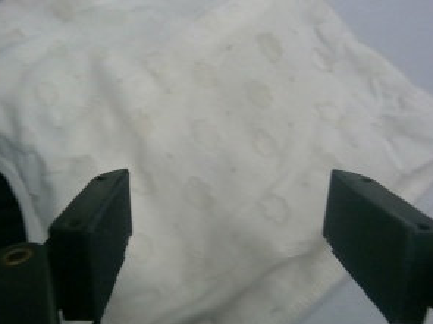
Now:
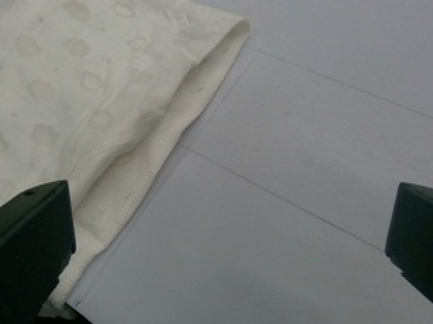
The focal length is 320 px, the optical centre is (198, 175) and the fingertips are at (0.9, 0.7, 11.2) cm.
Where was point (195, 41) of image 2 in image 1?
[405, 139]
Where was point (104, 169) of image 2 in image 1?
[262, 275]
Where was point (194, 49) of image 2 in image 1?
[402, 150]
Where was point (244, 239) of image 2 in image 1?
out of view
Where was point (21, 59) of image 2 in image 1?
[193, 88]
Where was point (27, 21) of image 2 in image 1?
[212, 44]
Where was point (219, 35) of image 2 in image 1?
out of view
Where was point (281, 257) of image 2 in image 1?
out of view
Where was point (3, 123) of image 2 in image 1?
[156, 162]
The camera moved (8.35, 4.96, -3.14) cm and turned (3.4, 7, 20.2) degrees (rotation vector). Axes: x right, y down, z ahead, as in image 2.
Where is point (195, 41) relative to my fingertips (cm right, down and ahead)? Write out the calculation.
In image 1: (405, 139)
Lens distortion: small
With the camera's turn undone = (405, 139) rotated by (-3.4, -7, -20.2) degrees = (333, 102)
Disparity in x = 333 - 195 = 138 px
Pixels from centre = 333 - 198 = 135 px
Depth = (focal length × move right - pixels from centre × move ahead) / disparity = (320 × 8.35 - 135 × (-3.14)) / 138 = (2672 - (-423.9)) / 138 = 3095.9 / 138 = 22.4 cm
Right of the camera = (x - centre x) × depth / focal length = (195 - 198) × 22.4 / 320 = -0.2 cm
Down from the camera = (y - centre y) × depth / focal length = (41 - 175) × 22.4 / 320 = -9.4 cm
Offset = (right, down, depth) - fingertips = (-0.2, -9.4, 22.4) - (0.9, 0.7, 11.2) = (-1.1, -10.1, 11.2) cm
If I closed now, would that point be between the fingertips? no
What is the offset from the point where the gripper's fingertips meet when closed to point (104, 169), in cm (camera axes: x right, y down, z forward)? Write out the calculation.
In image 1: (262, 275)
Lens distortion: small
With the camera's turn undone = (262, 275) rotated by (-3.4, -7, -20.2) degrees = (257, 272)
Disparity in x = 257 - 104 = 153 px
Pixels from centre = 257 - 198 = 59 px
Depth = (focal length × move right - pixels from centre × move ahead) / disparity = (320 × 8.35 - 59 × (-3.14)) / 153 = (2672 - (-185.26)) / 153 = 2857.26 / 153 = 18.7 cm
Right of the camera = (x - centre x) × depth / focal length = (104 - 198) × 18.7 / 320 = -5.5 cm
Down from the camera = (y - centre y) × depth / focal length = (169 - 175) × 18.7 / 320 = -0.4 cm
Offset = (right, down, depth) - fingertips = (-5.5, -0.4, 18.7) - (0.9, 0.7, 11.2) = (-6.4, -1.1, 7.5) cm
If I closed now, would that point be between the fingertips? no
